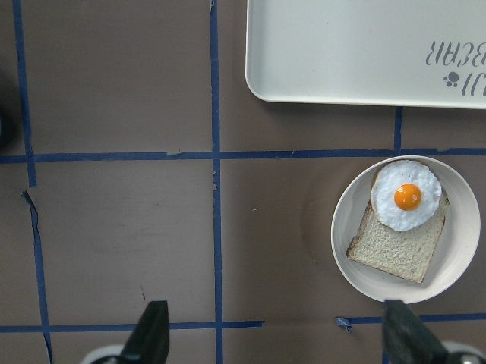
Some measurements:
**Question:** If the camera swivels sideways, in which direction, right or left, is the orange yolk lost before it is ever centred?
(A) right (B) left
**Answer:** B

**Question:** Which side of the orange yolk would you tap to send it away from the middle of the picture, right or left?
(A) right (B) left
**Answer:** B

**Question:** If I push the plate at [456, 246] from its right side, will it move away from the centre or toward the centre of the photo?
(A) away from the centre (B) toward the centre
**Answer:** B

